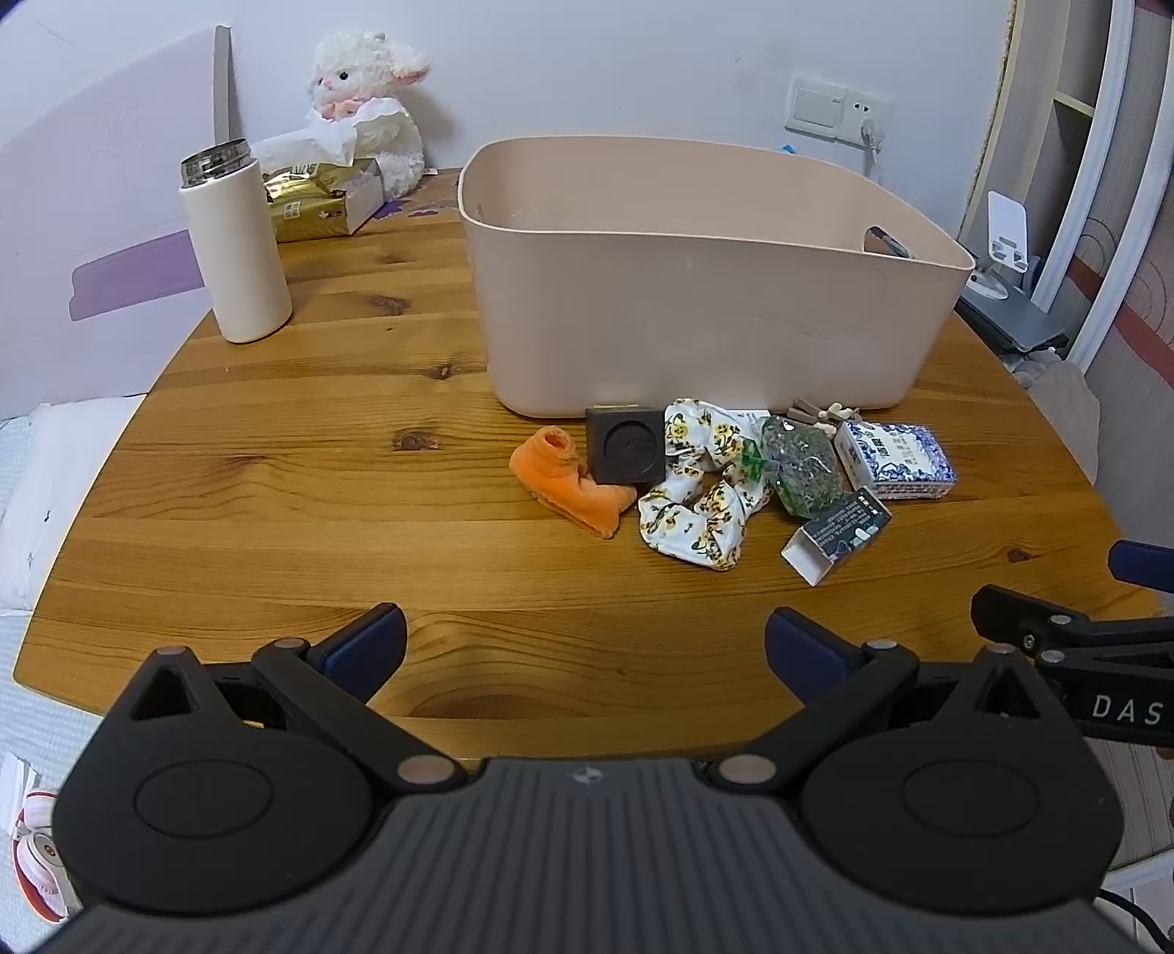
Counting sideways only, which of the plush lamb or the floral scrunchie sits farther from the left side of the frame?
the floral scrunchie
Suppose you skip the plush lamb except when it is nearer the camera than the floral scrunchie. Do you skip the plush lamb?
yes
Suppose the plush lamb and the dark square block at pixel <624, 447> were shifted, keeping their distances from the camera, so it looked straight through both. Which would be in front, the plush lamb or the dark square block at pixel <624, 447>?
the dark square block
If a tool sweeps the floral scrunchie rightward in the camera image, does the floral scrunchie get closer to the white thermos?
no
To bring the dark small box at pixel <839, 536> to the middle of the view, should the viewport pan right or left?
right
